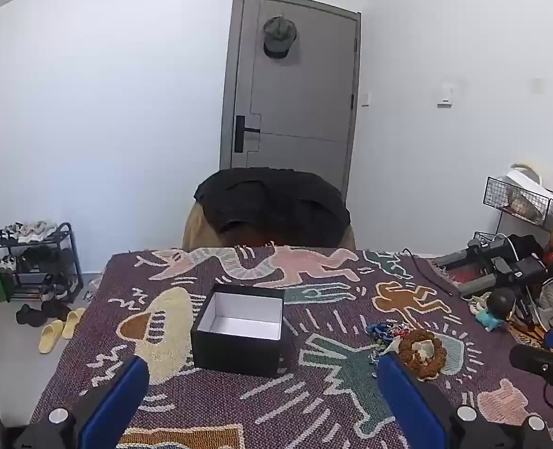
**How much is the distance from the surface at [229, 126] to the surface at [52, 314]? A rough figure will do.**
1.6 meters

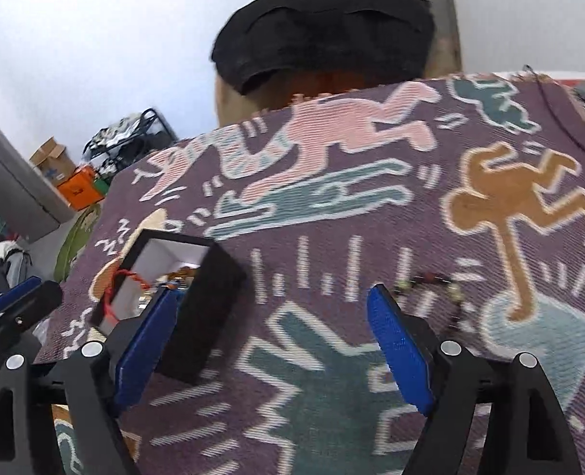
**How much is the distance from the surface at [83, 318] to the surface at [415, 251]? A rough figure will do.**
0.4 meters

